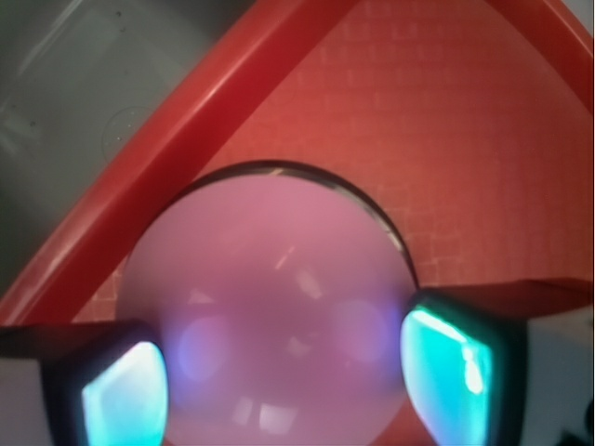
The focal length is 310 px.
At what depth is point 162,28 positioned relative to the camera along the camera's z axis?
151mm

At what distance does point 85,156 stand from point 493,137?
183 mm

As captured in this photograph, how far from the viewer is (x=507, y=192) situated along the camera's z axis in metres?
0.10

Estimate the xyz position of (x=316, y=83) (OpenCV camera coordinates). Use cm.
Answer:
(1.1, -4.8, 10.0)

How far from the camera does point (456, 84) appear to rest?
0.328 ft

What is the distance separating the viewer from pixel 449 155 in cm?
10.0

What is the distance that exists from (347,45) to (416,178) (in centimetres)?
5.0

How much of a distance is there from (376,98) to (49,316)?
12.7 centimetres

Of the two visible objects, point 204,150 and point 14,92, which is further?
point 14,92

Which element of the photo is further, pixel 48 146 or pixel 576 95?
pixel 48 146

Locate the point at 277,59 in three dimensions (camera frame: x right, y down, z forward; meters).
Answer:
(-0.002, -0.051, 0.092)

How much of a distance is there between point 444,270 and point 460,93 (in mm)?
60

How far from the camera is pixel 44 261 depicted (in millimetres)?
85

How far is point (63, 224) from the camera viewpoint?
8.5 centimetres

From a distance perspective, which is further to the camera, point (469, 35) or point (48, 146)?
point (48, 146)

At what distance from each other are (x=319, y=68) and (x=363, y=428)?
0.350 feet

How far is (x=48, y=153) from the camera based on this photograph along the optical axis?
0.15m

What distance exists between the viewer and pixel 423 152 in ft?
0.33

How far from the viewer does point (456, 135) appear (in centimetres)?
10.0

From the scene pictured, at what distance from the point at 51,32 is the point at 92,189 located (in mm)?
143

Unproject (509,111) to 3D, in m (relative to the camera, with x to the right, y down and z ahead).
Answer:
(0.078, -0.040, 0.100)
